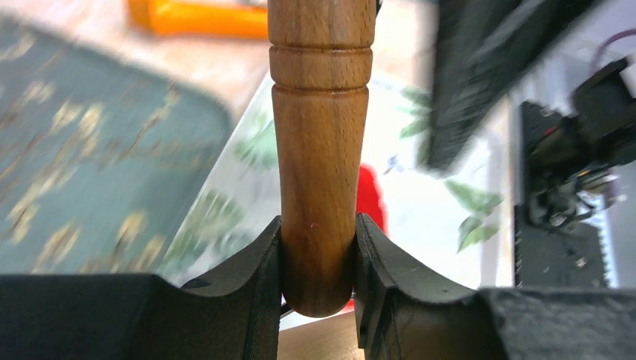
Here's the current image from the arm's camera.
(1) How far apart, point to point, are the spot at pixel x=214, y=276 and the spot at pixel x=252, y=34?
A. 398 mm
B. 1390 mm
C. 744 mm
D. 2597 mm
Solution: A
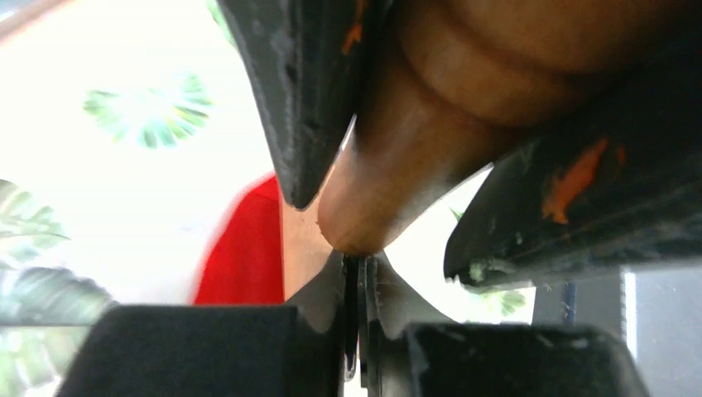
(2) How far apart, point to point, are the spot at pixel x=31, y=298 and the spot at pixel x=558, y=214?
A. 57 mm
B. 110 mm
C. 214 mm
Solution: C
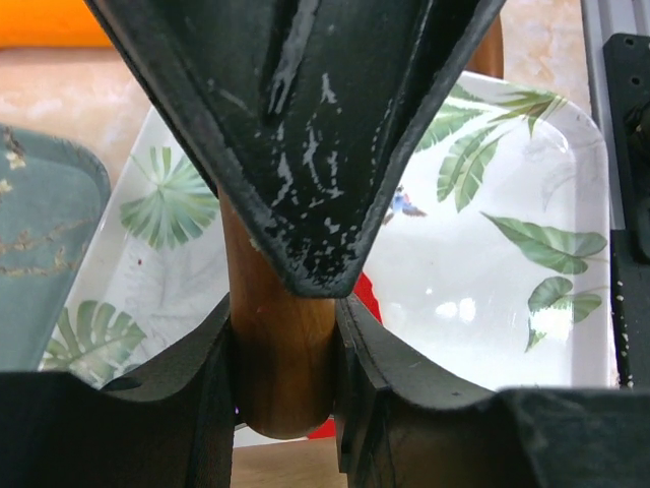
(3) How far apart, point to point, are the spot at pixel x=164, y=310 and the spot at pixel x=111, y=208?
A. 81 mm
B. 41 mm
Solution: A
